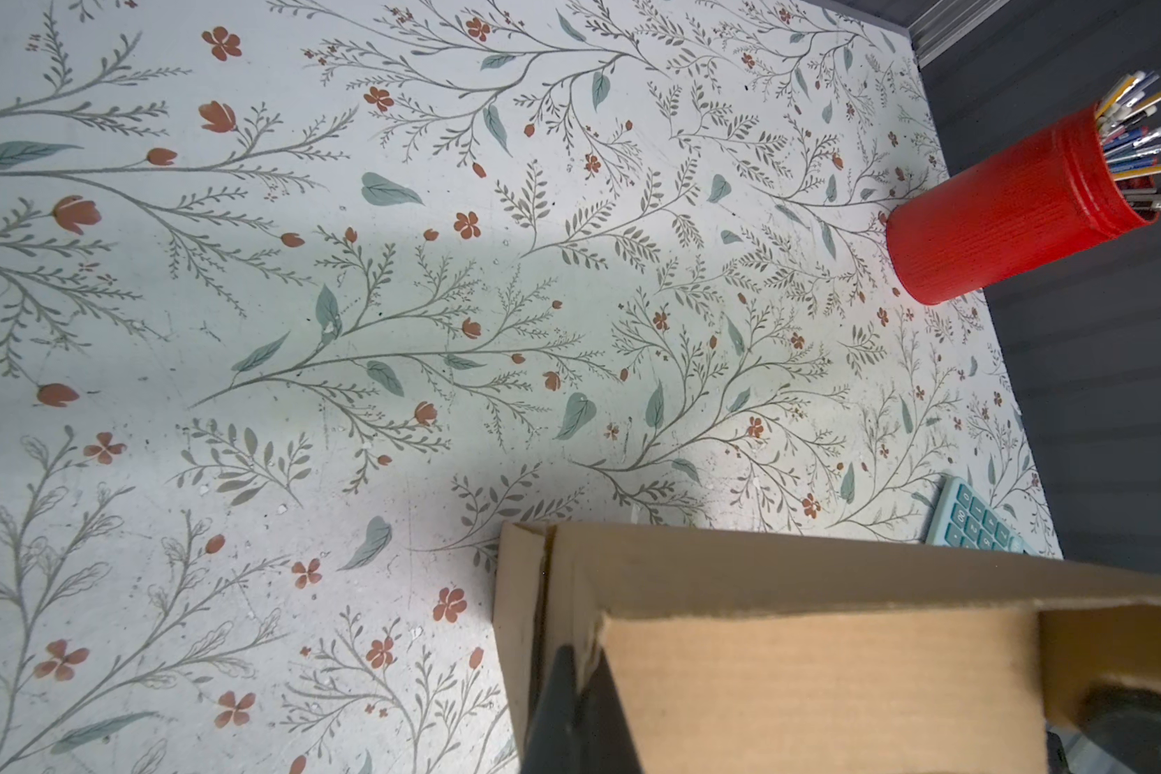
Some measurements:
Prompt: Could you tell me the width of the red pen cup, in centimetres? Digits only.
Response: 9.7

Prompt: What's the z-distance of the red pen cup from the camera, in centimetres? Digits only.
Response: 37.7

